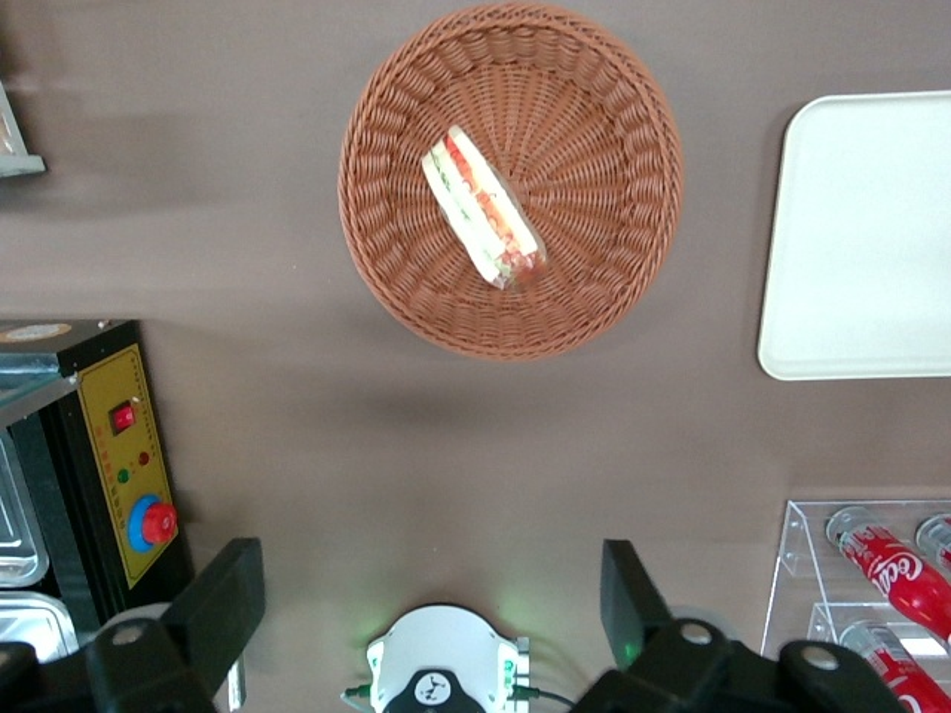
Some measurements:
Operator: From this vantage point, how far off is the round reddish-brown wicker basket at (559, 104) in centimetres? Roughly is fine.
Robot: 50 cm.
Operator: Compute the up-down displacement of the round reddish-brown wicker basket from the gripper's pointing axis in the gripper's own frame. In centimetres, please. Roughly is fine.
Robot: Up: 22 cm.
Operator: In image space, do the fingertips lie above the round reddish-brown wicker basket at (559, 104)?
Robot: No.
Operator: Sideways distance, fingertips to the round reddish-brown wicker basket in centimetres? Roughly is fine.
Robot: Right: 8 cm.
